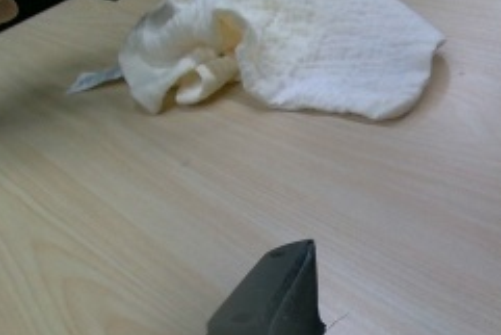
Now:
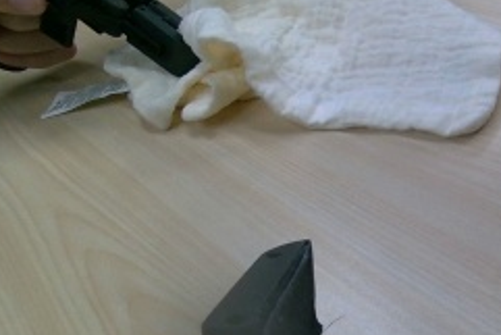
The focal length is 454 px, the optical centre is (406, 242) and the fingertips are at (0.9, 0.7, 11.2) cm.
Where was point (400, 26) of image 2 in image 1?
[357, 24]
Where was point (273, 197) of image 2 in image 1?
[244, 215]
